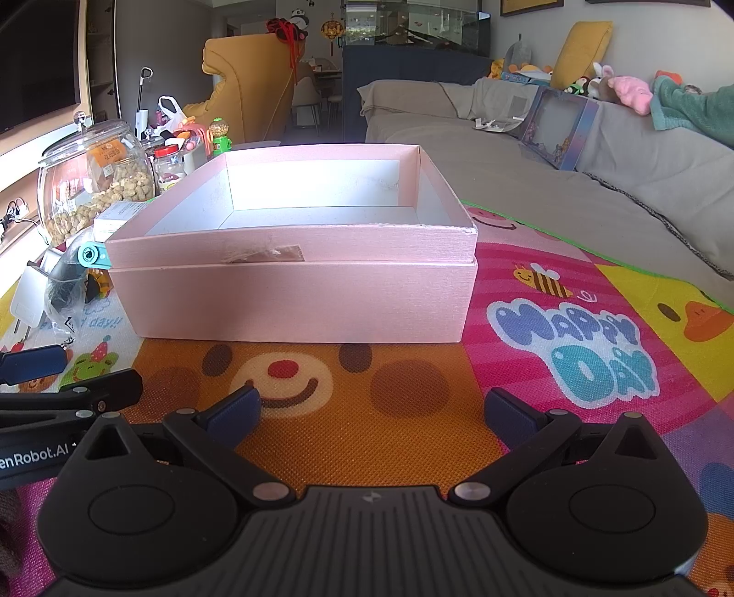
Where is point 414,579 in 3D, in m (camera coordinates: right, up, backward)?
(0.006, -0.037, -0.036)

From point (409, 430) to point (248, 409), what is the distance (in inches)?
2.75

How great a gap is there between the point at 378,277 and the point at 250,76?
1964 millimetres

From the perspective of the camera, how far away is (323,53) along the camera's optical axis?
153.28 inches

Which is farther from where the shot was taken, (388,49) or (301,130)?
(301,130)

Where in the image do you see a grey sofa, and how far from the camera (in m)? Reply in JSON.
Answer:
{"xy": [615, 165], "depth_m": 0.764}

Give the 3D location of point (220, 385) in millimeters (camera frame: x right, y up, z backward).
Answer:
(-77, -39, -161)

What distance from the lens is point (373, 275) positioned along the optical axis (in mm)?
161

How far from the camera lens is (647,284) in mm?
291

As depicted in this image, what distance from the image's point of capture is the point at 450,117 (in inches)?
67.08

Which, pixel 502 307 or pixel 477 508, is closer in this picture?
pixel 477 508

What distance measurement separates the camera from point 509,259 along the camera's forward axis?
10.53 inches

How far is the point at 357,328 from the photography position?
0.180 metres

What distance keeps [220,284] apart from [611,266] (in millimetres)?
379

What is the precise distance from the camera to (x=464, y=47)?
1.859 metres

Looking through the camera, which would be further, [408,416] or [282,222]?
[282,222]

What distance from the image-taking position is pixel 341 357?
0.179 metres

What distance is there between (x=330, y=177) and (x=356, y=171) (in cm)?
2.6

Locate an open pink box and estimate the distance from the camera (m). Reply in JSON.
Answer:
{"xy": [294, 294], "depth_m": 0.167}

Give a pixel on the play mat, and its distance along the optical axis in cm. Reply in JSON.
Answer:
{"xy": [597, 331], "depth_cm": 20.7}
